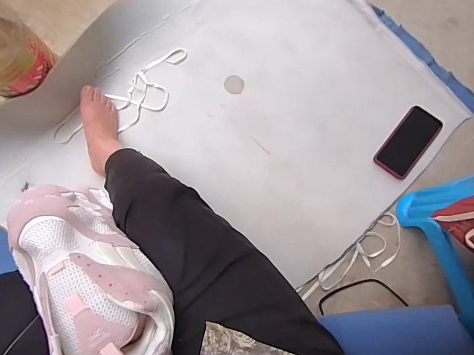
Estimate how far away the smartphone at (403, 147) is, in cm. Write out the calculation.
Edge pixels: (430, 113), (385, 171)
True size parallel to the image plane ≈ 16.4 cm
Size in pixels = sqrt((430 - 385)^2 + (171 - 113)^2) = 73 px
Focal length ≈ 330 px
Depth = focal length * true size / size in pixels = 330 * 16.4 / 73 = 74.1 cm
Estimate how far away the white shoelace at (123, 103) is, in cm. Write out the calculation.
Edge pixels: (54, 140), (187, 53)
True size parallel to the image plane ≈ 37.8 cm
Size in pixels = sqrt((187 - 54)^2 + (140 - 53)^2) = 159 px
Depth = focal length * true size / size in pixels = 330 * 37.8 / 159 = 78.5 cm
